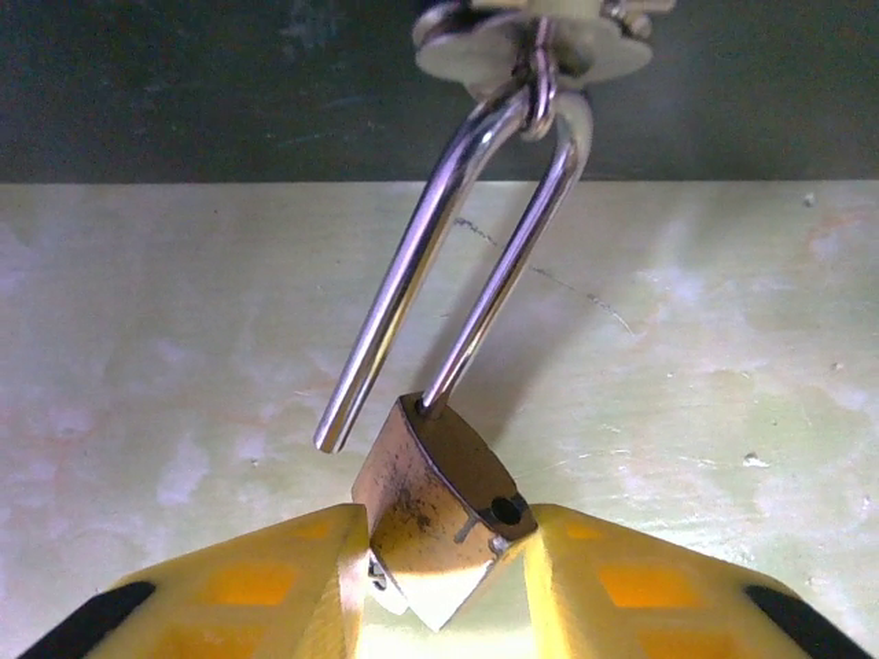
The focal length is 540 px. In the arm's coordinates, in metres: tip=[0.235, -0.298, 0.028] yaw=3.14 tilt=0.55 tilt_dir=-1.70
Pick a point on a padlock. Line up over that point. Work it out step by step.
Padlock: pixel (437, 511)
Spot straight below the gripper: (445, 497)
Offset right in the image: about -0.003 m
Offset up in the image: about 0.001 m
Image right, in the arm's axes = (cos(yaw), sin(yaw)) = (cos(3.14), sin(3.14)) = (-1.000, 0.002)
Image up, in the arm's axes = (-sin(yaw), cos(yaw)) = (-0.002, -1.000)
Move = offset right * image right + offset up * image up = -0.003 * (-1.000, 0.002) + 0.001 * (-0.002, -1.000) = (0.003, -0.001) m
New position = tip + move = (0.235, -0.298) + (0.003, -0.001) = (0.238, -0.299) m
Distance to move = sqrt(0.003^2 + (-0.001)^2) = 0.003 m
Lined up before the move (within 0.02 m)? 0.003 < 0.02, so yes
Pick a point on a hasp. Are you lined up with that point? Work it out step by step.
Hasp: pixel (529, 35)
Spot straight below the gripper: (445, 497)
Offset right in the image: about 0.006 m
Offset up in the image: about 0.060 m
Image right, in the arm's axes = (cos(yaw), sin(yaw)) = (cos(3.14), sin(3.14)) = (-1.000, 0.002)
Image up, in the arm's axes = (-sin(yaw), cos(yaw)) = (-0.002, -1.000)
Move = offset right * image right + offset up * image up = 0.006 * (-1.000, 0.002) + 0.060 * (-0.002, -1.000) = (-0.006, -0.060) m
New position = tip + move = (0.235, -0.298) + (-0.006, -0.060) = (0.229, -0.358) m
Distance to move = sqrt((-0.006)^2 + (-0.060)^2) = 0.060 m
Lined up (within 0.02 m)? 0.060 >= 0.02, so no
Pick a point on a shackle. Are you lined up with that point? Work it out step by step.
Shackle: pixel (416, 275)
Spot straight below the gripper: (445, 497)
Offset right in the image: about -0.006 m
Offset up in the image: about 0.036 m
Image right, in the arm's axes = (cos(yaw), sin(yaw)) = (cos(3.14), sin(3.14)) = (-1.000, 0.002)
Image up, in the arm's axes = (-sin(yaw), cos(yaw)) = (-0.002, -1.000)
Move = offset right * image right + offset up * image up = -0.006 * (-1.000, 0.002) + 0.036 * (-0.002, -1.000) = (0.006, -0.036) m
New position = tip + move = (0.235, -0.298) + (0.006, -0.036) = (0.241, -0.334) m
Distance to move = sqrt(0.006^2 + (-0.036)^2) = 0.036 m
Lined up (within 0.02 m)? 0.036 >= 0.02, so no
